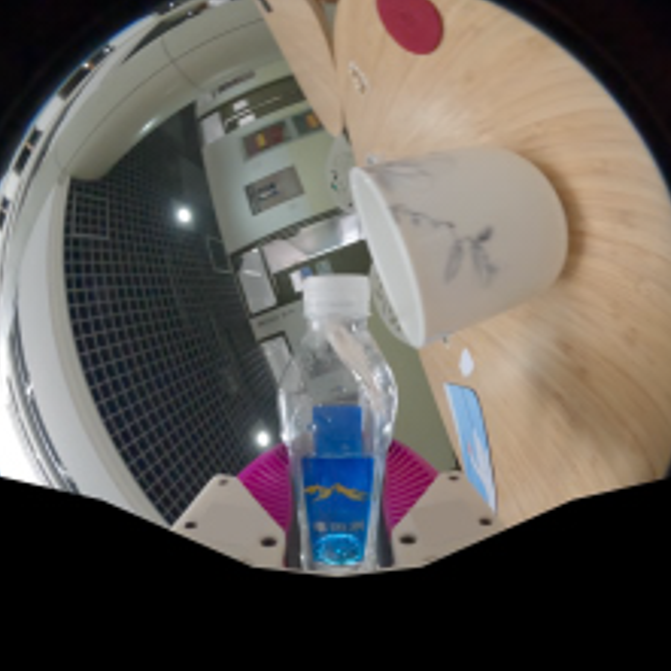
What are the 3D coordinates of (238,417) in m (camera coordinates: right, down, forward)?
(-1.088, 0.916, 2.742)

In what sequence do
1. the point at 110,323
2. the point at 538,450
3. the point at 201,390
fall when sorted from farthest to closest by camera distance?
1. the point at 201,390
2. the point at 110,323
3. the point at 538,450

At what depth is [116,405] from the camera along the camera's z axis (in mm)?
1254

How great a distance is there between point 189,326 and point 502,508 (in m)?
2.795

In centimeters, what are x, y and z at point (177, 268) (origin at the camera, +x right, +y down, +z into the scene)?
(-170.9, -72.3, 244.4)

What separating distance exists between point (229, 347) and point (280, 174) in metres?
2.841

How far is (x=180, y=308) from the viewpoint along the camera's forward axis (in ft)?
7.742

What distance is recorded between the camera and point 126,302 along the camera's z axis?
159.5cm

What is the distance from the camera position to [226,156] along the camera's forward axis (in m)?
3.615

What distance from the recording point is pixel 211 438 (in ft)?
7.007

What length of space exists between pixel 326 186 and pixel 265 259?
151.2 centimetres

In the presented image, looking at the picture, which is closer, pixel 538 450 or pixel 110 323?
pixel 538 450

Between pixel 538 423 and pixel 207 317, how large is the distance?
124.25 inches

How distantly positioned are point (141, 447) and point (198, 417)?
0.784m

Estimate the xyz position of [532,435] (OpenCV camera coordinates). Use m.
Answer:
(0.228, 0.116, 0.225)

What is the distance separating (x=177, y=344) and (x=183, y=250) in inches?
48.49

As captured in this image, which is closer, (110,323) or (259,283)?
(110,323)

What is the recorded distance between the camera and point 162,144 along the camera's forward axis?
2.298 metres

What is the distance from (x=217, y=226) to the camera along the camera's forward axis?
3.778 m

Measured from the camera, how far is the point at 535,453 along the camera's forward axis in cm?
21.8

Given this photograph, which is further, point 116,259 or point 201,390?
point 201,390

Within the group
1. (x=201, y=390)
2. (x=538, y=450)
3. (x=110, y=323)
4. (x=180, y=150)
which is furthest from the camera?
(x=180, y=150)

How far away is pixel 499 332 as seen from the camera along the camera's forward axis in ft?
0.889
